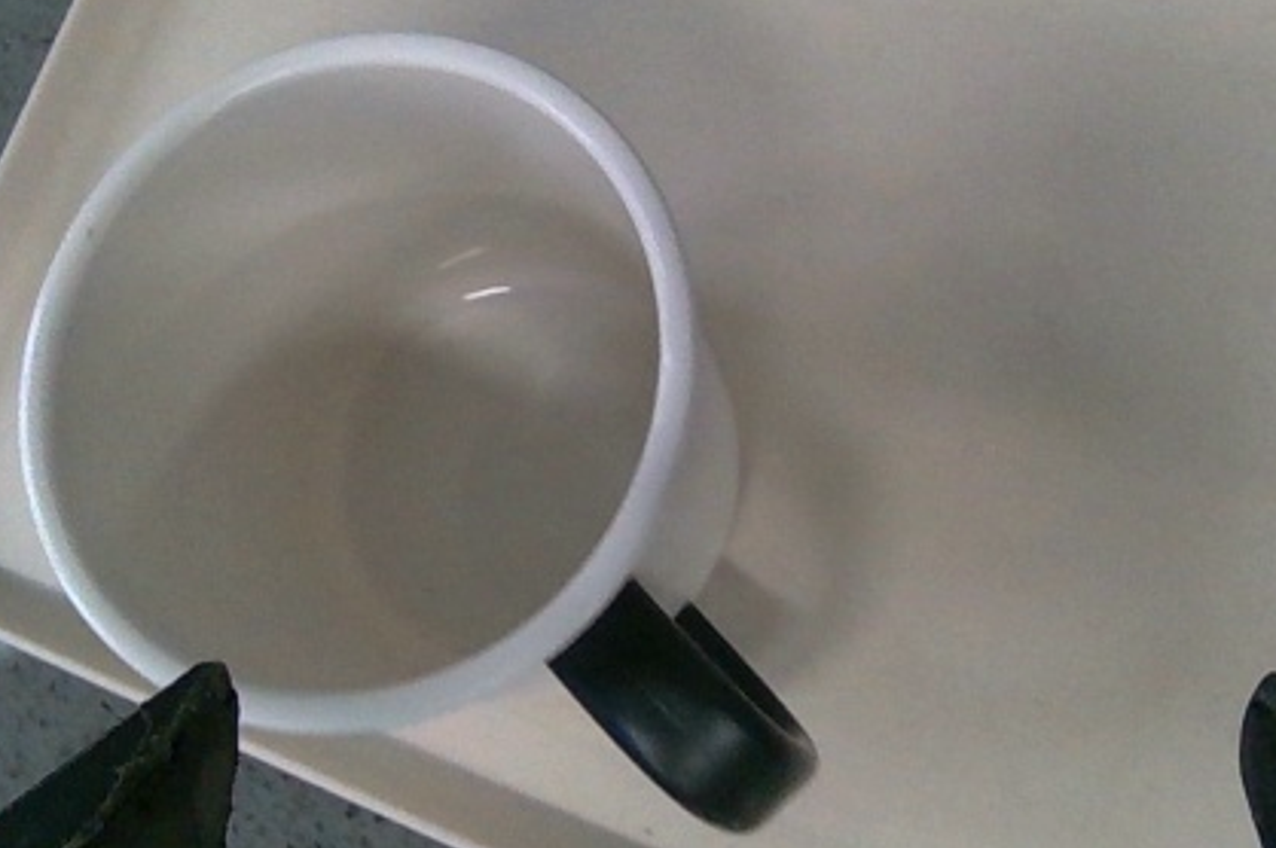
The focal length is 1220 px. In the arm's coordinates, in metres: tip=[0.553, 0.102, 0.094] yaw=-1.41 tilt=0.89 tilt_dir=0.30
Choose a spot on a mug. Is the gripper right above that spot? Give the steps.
Mug: pixel (380, 422)
Going straight down, the gripper lands at: (779, 770)
Gap right in the image ≈ -0.082 m
Gap up in the image ≈ 0.074 m
Image right, in the arm's axes = (cos(yaw), sin(yaw)) = (cos(-1.41), sin(-1.41)) = (0.160, -0.987)
Image up, in the arm's axes = (-sin(yaw), cos(yaw)) = (0.987, 0.160)
Move = gap right * image right + gap up * image up = -0.082 * (0.160, -0.987) + 0.074 * (0.987, 0.160) = (0.060, 0.093) m
New position = tip + move = (0.553, 0.102) + (0.060, 0.093) = (0.613, 0.195) m
Length of the move = sqrt(0.060^2 + 0.093^2) = 0.111 m
Lined up (within 0.02 m)? 0.111 >= 0.02, so no
